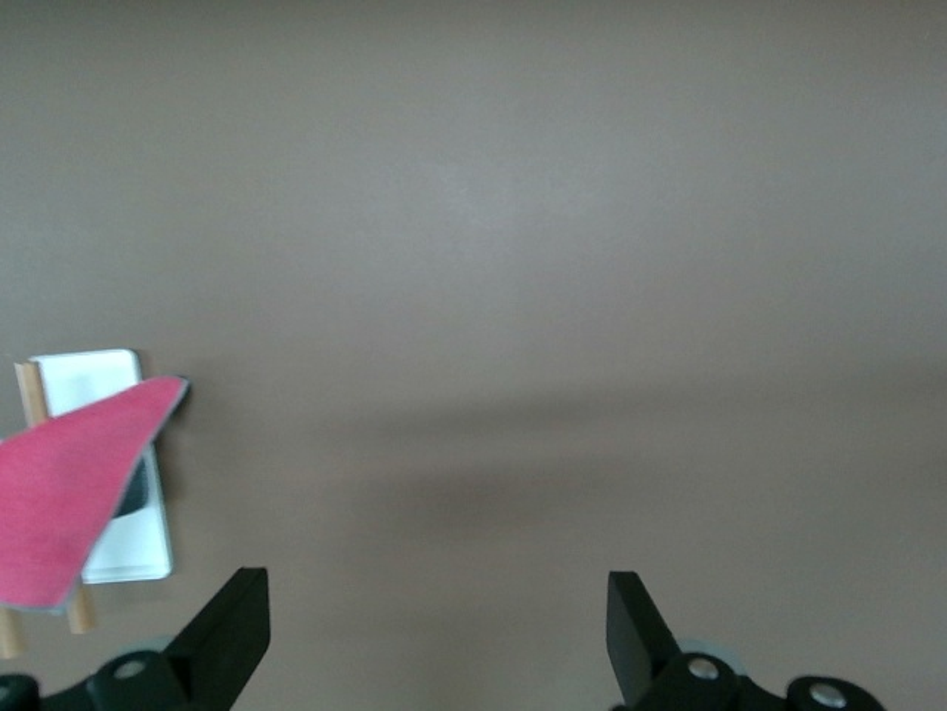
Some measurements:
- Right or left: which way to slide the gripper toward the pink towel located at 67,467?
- left
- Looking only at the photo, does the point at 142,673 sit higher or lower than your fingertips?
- lower
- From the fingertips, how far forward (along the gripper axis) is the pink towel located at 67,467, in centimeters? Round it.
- 30 centimeters
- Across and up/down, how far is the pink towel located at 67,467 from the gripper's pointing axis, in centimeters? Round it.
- 33 centimeters to the left, 5 centimeters down
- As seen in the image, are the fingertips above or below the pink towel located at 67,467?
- below
